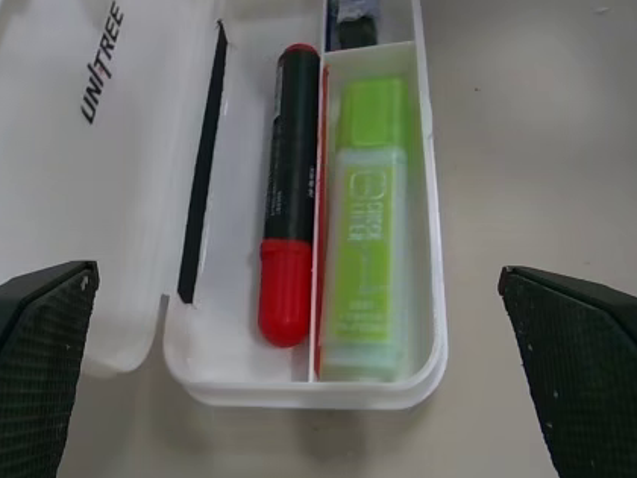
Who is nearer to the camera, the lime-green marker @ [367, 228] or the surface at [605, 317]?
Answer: the surface at [605, 317]
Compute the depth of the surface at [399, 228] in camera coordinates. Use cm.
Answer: about 20.6 cm
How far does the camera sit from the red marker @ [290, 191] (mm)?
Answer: about 209 mm
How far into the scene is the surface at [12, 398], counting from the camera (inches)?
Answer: about 2.6 in
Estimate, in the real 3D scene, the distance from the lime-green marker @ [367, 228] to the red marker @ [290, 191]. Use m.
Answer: about 0.030 m
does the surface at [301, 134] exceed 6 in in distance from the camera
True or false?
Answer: true
